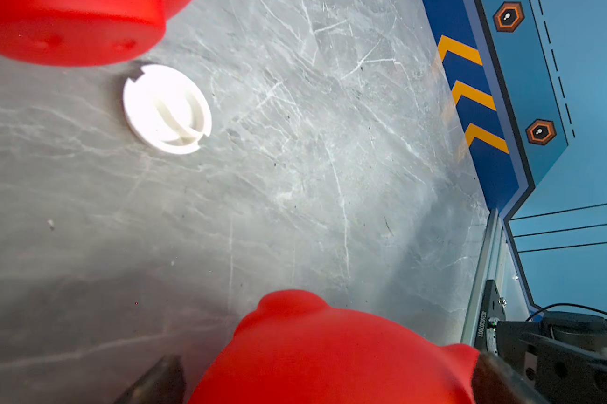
(1) At what distance from the camera does the red piggy bank at (326, 394) appear? Measure in centimeters. Round it. Say it as you would aloud.
Solution: seven centimetres
